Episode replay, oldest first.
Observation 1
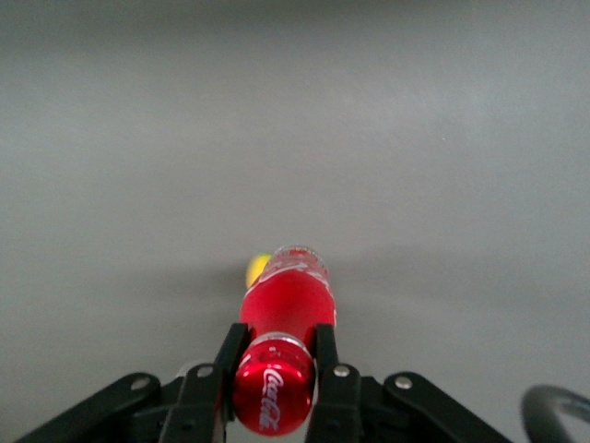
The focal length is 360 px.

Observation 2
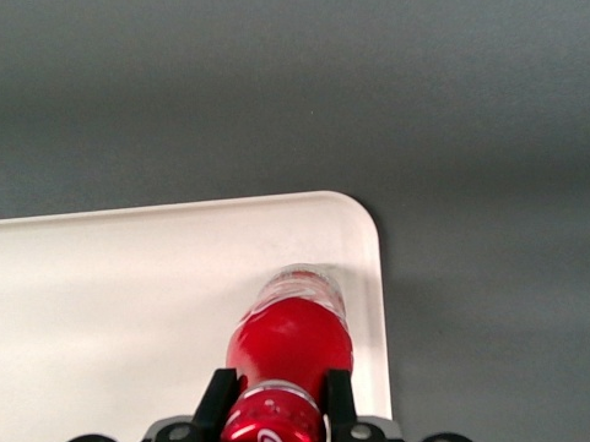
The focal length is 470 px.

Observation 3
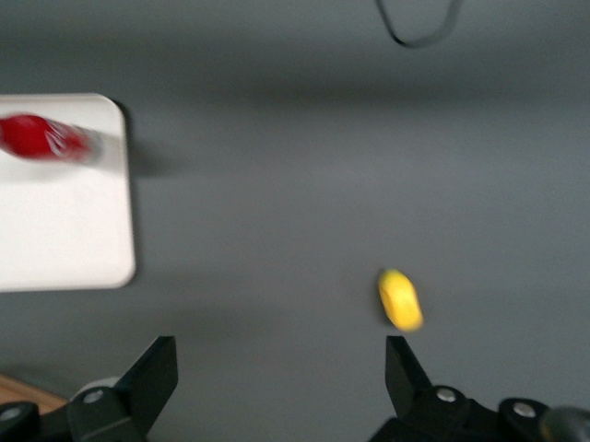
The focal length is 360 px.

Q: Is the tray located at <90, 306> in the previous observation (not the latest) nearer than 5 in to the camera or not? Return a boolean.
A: false
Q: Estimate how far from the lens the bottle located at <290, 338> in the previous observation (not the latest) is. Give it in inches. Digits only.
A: 6.2
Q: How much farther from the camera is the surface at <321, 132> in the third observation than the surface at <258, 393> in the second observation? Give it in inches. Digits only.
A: 15.3
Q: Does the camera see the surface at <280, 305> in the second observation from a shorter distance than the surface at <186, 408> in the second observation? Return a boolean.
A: true
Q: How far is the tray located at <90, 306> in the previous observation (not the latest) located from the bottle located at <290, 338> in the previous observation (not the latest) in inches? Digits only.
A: 8.4
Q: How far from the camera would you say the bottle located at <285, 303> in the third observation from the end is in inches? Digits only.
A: 6.0
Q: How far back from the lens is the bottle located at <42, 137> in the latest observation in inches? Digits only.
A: 15.3
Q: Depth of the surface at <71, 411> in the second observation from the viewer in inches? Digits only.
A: 12.6
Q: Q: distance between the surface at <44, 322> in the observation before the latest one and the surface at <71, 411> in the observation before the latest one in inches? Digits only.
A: 2.5
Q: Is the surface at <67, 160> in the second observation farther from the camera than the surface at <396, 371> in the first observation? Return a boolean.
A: false
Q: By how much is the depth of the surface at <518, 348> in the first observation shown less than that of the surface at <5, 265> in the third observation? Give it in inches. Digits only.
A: 4.2
